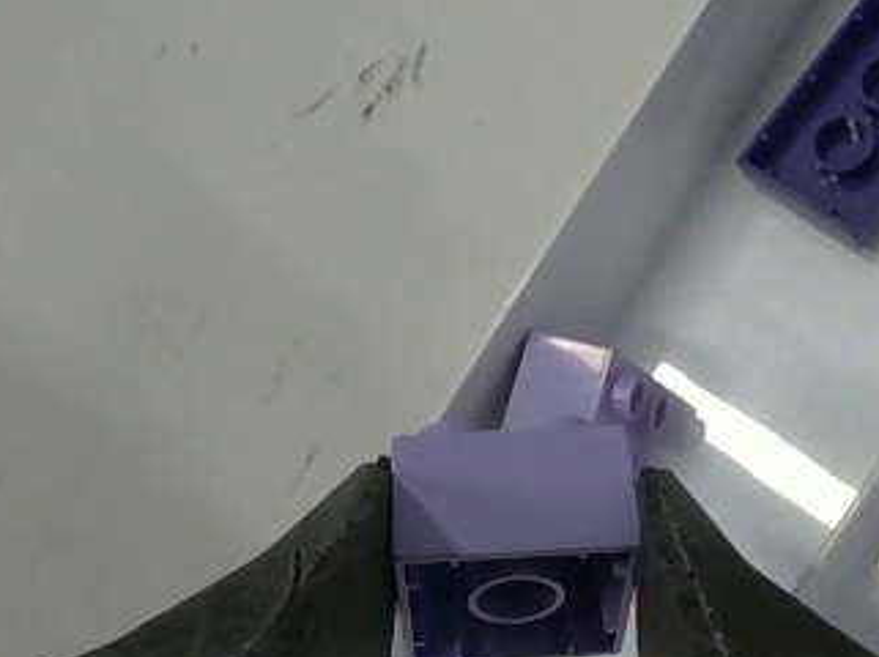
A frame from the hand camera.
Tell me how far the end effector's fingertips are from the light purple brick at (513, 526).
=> 0.9 cm away.
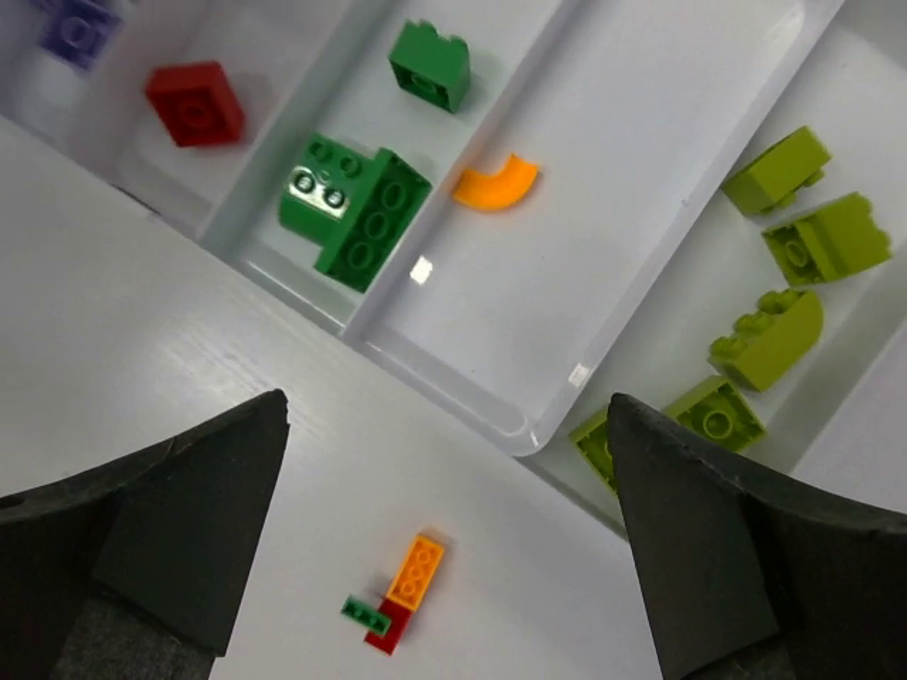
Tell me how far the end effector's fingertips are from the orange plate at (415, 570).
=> 15.9 cm away.
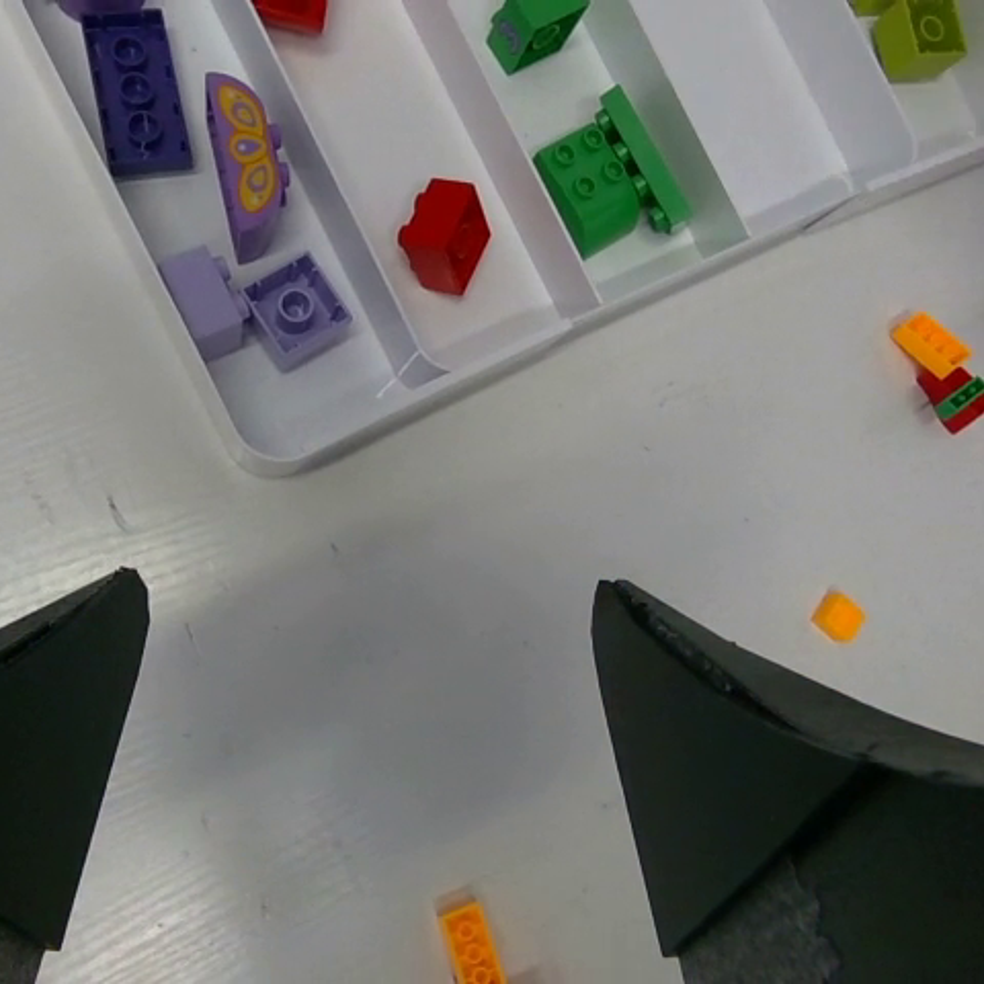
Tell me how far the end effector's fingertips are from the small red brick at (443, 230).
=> 20.0 cm away.
